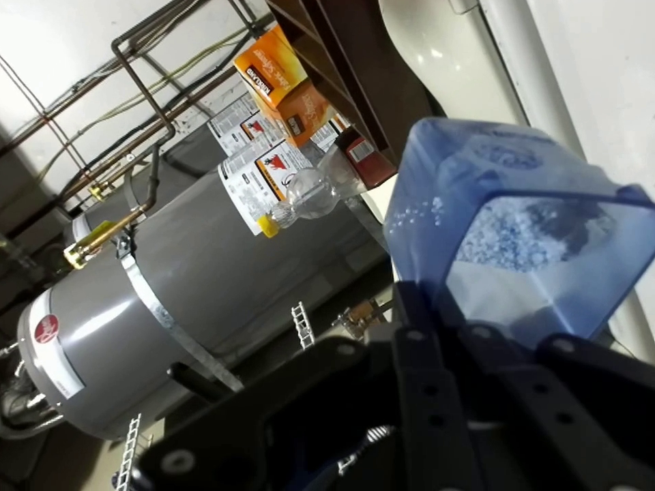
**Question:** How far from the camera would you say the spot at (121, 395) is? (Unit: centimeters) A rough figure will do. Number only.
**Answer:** 127

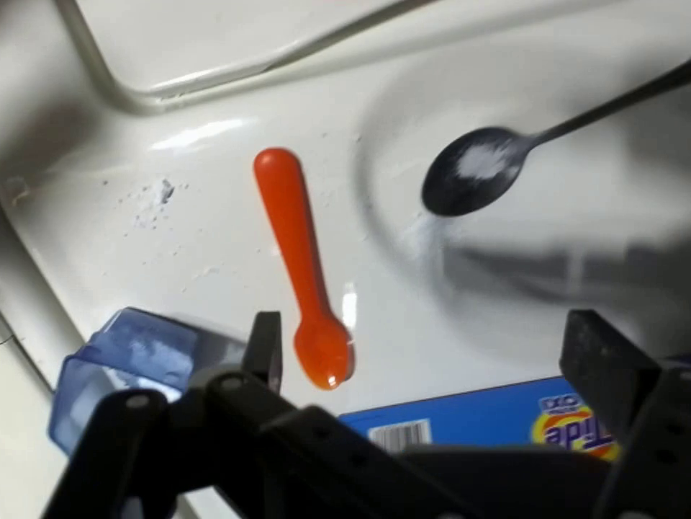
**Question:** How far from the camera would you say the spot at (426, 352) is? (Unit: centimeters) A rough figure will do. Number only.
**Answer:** 34

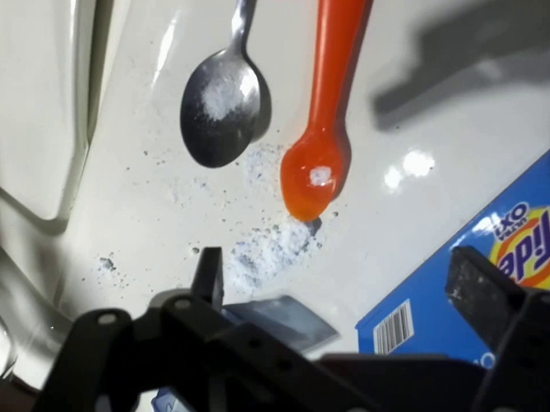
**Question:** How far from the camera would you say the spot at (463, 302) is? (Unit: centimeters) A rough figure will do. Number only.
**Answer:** 15

